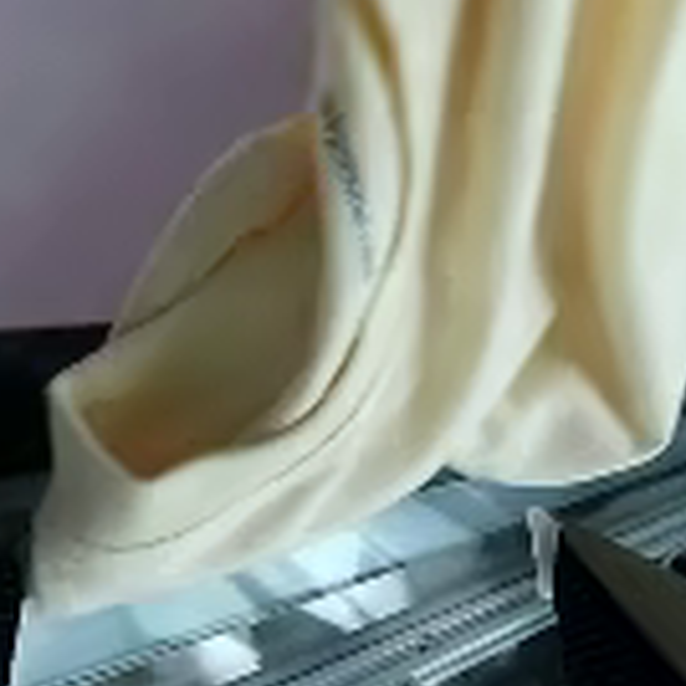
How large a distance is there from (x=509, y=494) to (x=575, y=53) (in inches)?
9.24

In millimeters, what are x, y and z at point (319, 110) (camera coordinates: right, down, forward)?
(-5, -51, 273)

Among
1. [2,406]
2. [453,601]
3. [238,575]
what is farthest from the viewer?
[453,601]

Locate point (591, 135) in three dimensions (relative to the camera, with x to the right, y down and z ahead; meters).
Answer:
(0.073, -0.061, 0.368)

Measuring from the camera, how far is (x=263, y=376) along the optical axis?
0.962 feet

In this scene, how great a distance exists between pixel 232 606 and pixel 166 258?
15.9 centimetres

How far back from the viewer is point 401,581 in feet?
1.607

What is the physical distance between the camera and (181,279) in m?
0.276

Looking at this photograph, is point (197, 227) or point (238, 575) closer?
point (197, 227)

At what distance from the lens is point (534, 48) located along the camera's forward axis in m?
0.298

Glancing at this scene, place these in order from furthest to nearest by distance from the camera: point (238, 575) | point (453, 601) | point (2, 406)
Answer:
point (453, 601), point (238, 575), point (2, 406)

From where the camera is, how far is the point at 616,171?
1.262ft

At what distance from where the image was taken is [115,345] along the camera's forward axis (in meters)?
0.269

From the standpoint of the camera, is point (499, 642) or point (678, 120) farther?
point (499, 642)

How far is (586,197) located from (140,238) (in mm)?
169

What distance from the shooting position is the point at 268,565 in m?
0.389

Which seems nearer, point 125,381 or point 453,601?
point 125,381

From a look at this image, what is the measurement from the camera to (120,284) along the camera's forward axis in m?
0.270

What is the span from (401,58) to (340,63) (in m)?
0.015

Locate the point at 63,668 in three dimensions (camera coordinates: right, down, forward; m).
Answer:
(-0.077, 0.090, 0.335)

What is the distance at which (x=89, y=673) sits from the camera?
13.66 inches

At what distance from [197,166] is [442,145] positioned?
69mm

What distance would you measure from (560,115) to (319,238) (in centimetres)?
9.6
